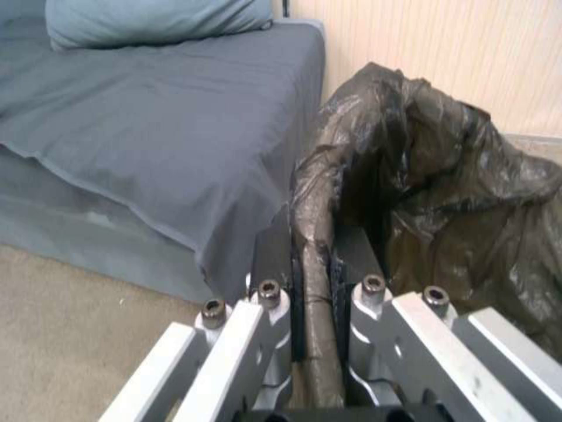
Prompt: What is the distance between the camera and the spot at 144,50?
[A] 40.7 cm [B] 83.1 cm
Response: [B] 83.1 cm

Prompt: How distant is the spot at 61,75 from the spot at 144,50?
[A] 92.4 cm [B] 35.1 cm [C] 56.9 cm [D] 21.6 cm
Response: [D] 21.6 cm

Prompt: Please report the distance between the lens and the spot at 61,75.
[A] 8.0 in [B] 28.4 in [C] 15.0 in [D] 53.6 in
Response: [B] 28.4 in

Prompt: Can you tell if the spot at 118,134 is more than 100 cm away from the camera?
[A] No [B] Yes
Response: [A] No

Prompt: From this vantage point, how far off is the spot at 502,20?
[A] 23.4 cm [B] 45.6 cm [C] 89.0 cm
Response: [C] 89.0 cm

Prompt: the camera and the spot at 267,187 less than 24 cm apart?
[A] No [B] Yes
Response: [A] No

